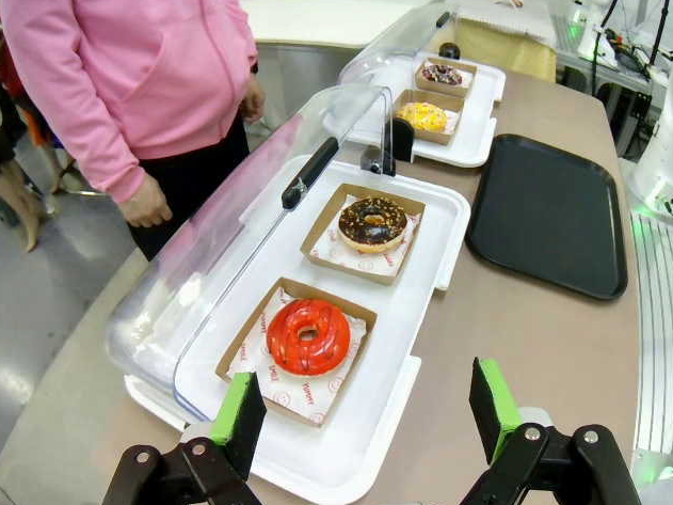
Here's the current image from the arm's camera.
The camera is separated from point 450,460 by 352mm.
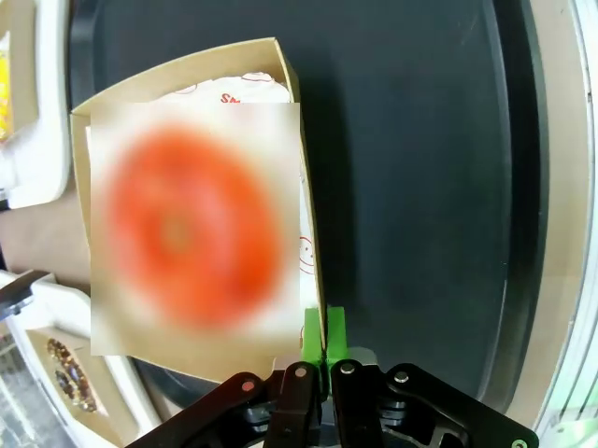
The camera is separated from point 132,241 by 152mm.
